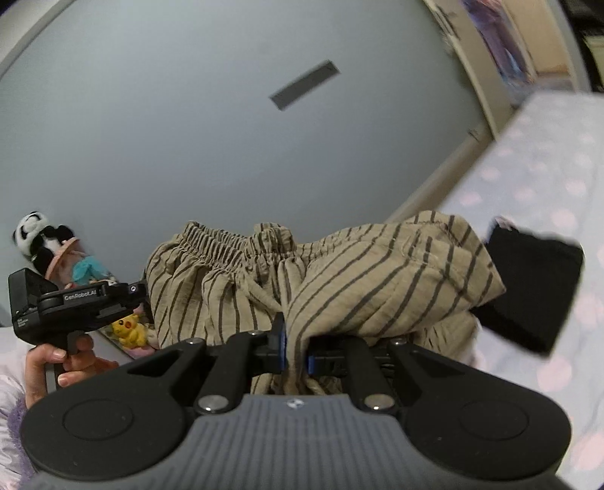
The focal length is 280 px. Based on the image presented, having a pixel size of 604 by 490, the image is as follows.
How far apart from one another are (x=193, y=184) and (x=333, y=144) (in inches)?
28.57

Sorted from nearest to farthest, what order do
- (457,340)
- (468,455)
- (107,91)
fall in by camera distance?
(468,455) → (457,340) → (107,91)

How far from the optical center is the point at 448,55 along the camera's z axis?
1409 millimetres

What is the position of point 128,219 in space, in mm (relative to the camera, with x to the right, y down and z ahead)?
(-800, -160, 1175)

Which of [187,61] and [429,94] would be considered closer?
[187,61]

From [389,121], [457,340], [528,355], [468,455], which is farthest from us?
[389,121]

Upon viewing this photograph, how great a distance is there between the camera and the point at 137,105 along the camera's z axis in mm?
1029

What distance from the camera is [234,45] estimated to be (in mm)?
1074

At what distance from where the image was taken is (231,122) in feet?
3.943

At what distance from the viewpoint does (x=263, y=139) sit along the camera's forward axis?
4.176 feet

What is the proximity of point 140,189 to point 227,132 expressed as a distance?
1.598 feet

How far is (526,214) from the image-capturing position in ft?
1.833

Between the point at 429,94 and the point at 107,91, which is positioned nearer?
the point at 107,91

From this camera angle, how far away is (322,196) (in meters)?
1.457

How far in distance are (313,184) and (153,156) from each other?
804mm

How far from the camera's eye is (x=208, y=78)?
1.097 meters

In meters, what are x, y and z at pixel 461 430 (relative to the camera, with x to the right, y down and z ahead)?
(0.035, 0.037, 0.043)

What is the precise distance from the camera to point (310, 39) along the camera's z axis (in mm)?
1162

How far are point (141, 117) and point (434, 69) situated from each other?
69.51 inches

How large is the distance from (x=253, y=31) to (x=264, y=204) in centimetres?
91.5

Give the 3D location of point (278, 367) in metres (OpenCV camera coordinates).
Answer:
(-0.006, 0.039, 0.092)

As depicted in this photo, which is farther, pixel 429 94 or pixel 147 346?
pixel 429 94

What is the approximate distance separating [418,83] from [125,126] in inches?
65.61
